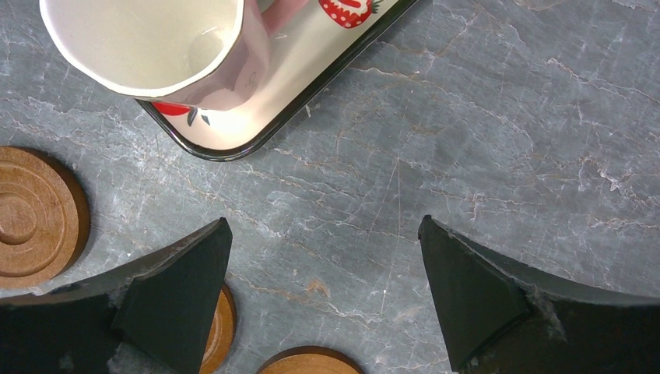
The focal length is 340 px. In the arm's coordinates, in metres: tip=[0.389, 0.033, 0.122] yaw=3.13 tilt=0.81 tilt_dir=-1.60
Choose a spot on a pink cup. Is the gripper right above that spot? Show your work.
Pink cup: at (173, 51)
Going straight down, the gripper lands at: (322, 198)
Gap right in the picture ~ -0.101 m
Gap up in the picture ~ 0.102 m
Picture right, in the arm's axes = (cos(yaw), sin(yaw)) = (cos(3.13), sin(3.13)) = (-1.000, 0.012)
Picture up, in the arm's axes = (-sin(yaw), cos(yaw)) = (-0.012, -1.000)
Move = gap right * picture right + gap up * picture up = -0.101 * (-1.000, 0.012) + 0.102 * (-0.012, -1.000) = (0.100, -0.103) m
Target = tip + move = (0.389, 0.033) + (0.100, -0.103) = (0.489, -0.070) m
Distance to move = sqrt(0.100**2 + (-0.103)**2) = 0.144 m
Lined up (within 0.02 m)? 0.144 >= 0.02, so no
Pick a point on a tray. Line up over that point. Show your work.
Tray: at (219, 135)
Going straight down, the gripper lands at: (322, 198)
Gap right in the picture ~ -0.078 m
Gap up in the picture ~ 0.047 m
Picture right, in the arm's axes = (cos(yaw), sin(yaw)) = (cos(3.13), sin(3.13)) = (-1.000, 0.012)
Picture up, in the arm's axes = (-sin(yaw), cos(yaw)) = (-0.012, -1.000)
Move = gap right * picture right + gap up * picture up = -0.078 * (-1.000, 0.012) + 0.047 * (-0.012, -1.000) = (0.077, -0.048) m
Target = tip + move = (0.389, 0.033) + (0.077, -0.048) = (0.466, -0.015) m
Distance to move = sqrt(0.077**2 + (-0.048)**2) = 0.091 m
Lined up before the move (within 0.02 m)? 0.091 >= 0.02, so no
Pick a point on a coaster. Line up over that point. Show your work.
Coaster: at (44, 209)
Going straight down, the gripper lands at: (322, 198)
Gap right in the picture ~ -0.212 m
Gap up in the picture ~ -0.008 m
Picture right, in the arm's axes = (cos(yaw), sin(yaw)) = (cos(3.13), sin(3.13)) = (-1.000, 0.012)
Picture up, in the arm's axes = (-sin(yaw), cos(yaw)) = (-0.012, -1.000)
Move = gap right * picture right + gap up * picture up = -0.212 * (-1.000, 0.012) + (-0.008) * (-0.012, -1.000) = (0.212, 0.005) m
Target = tip + move = (0.389, 0.033) + (0.212, 0.005) = (0.601, 0.038) m
Distance to move = sqrt(0.212**2 + 0.005**2) = 0.212 m
Lined up before the move (within 0.02 m)? 0.212 >= 0.02, so no
